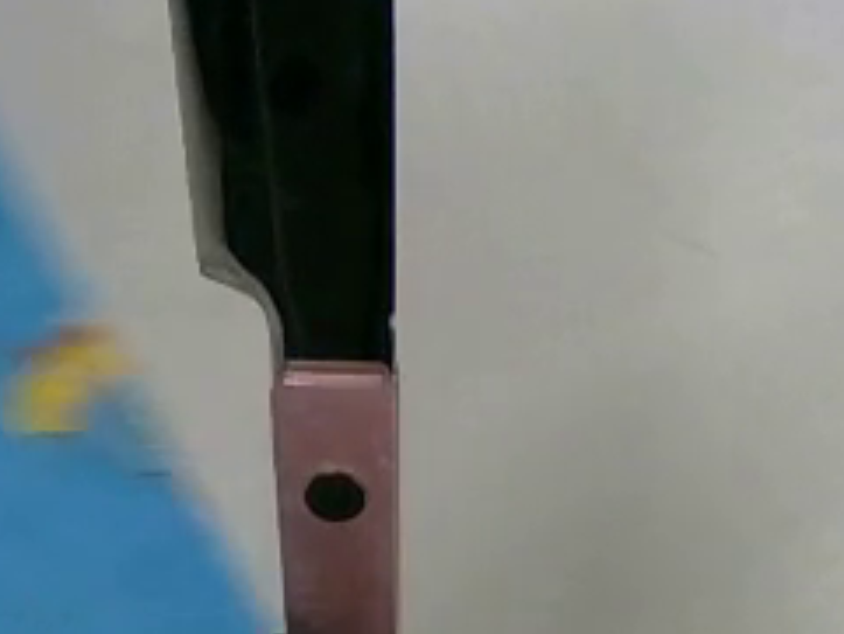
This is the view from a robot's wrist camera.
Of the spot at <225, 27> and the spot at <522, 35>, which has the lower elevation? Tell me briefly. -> The one that's lower is the spot at <522, 35>.
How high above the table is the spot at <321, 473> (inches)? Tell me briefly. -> The spot at <321, 473> is 5.9 inches above the table.
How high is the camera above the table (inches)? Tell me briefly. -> The lens's height over the table is 10.6 inches.
